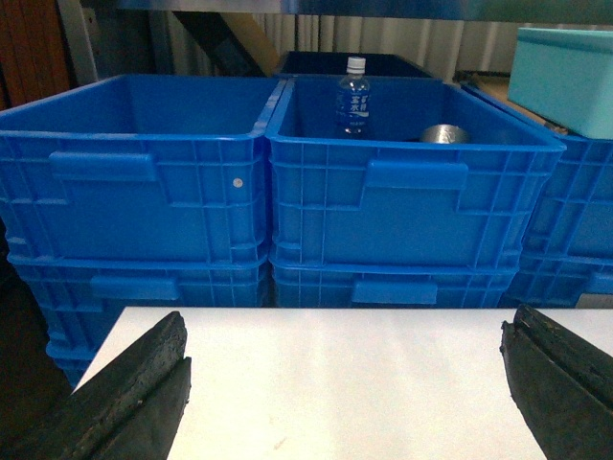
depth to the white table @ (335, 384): 15.3 in
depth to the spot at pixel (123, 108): 27.7 in
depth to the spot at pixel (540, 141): 17.0 in
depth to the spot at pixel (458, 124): 27.0 in
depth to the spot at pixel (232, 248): 17.6 in
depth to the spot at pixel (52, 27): 27.9 in
